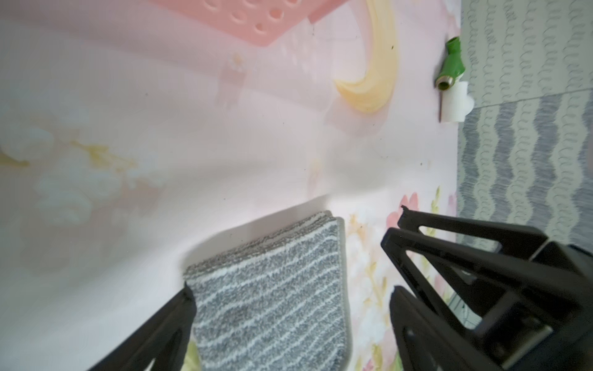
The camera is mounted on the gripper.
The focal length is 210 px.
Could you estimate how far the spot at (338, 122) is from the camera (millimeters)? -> 205
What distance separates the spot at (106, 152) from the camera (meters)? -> 0.103
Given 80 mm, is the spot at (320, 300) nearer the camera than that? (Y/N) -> N.
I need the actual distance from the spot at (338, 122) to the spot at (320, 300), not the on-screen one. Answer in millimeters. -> 157
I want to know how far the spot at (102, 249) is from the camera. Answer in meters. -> 0.103
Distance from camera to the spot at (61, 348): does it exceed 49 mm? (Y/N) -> Y.
